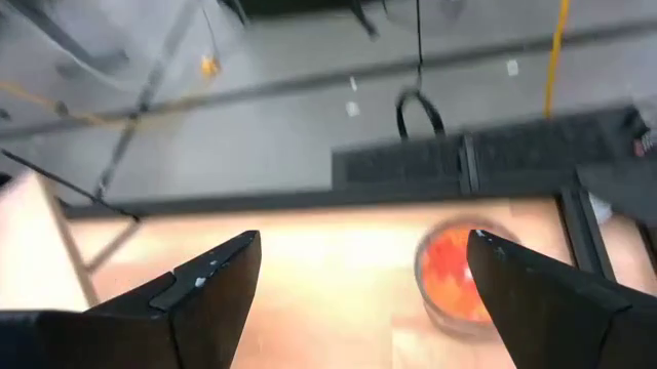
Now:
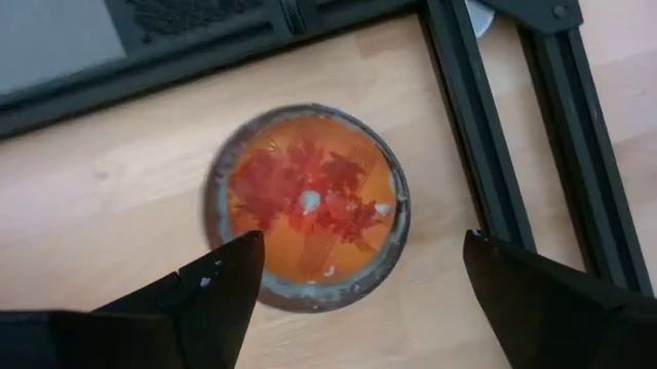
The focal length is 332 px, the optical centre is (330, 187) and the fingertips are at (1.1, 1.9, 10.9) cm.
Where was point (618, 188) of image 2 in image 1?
out of view
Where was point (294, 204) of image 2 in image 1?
[458, 273]
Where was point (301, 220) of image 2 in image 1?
[461, 282]
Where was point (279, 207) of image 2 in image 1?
[451, 273]
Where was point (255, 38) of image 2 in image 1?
[448, 188]
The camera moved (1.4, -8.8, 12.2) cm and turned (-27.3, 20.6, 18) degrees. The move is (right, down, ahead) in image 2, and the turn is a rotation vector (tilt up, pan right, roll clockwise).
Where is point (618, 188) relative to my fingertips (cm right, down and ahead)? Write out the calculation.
In image 1: out of view, so can't triangulate
Estimated depth ~ 19.0 cm
Right of the camera ~ 16.8 cm
Down from the camera ~ 0.0 cm
From the fingertips = (right, down, depth) - fingertips = (16.8, 0.0, 19.0) - (1.1, 1.9, 10.9) = (15.7, -1.9, 8.1) cm
Between the fingers? no
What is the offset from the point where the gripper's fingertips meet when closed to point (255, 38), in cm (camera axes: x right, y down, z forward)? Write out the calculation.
In image 1: (448, 188)
Lens distortion: small
With the camera's turn undone = (448, 188) rotated by (27.3, -20.6, -18) degrees = (298, 1)
Parallax in x = 298 - 255 = 43 px
Pixels from centre = 298 - 330 = -32 px
Depth = (focal length * move right - pixels from centre * move ahead) / parallax = (332 * 1.4 - (-32) * 12.2) / 43 = (464.8 - (-390.4)) / 43 = 855.2 / 43 = 19.9 cm
Right of the camera = (x - centre x) * depth / focal length = (255 - 330) * 19.9 / 332 = -4.5 cm
Down from the camera = (y - centre y) * depth / focal length = (38 - 187) * 19.9 / 332 = -8.9 cm
From the fingertips = (right, down, depth) - fingertips = (-4.5, -8.9, 19.9) - (1.1, 1.9, 10.9) = (-5.6, -10.8, 9.0) cm
Between the fingers? no
